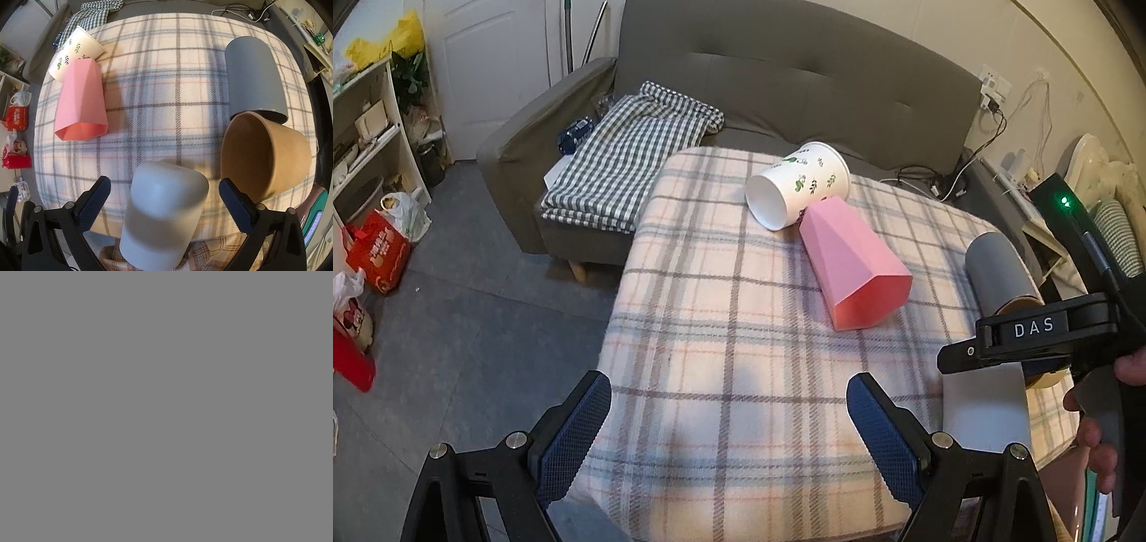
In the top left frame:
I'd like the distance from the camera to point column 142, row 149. approximately 0.154 m
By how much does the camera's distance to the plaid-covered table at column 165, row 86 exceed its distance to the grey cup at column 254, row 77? approximately 0.066 m
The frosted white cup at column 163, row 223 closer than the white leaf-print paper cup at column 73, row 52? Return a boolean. true
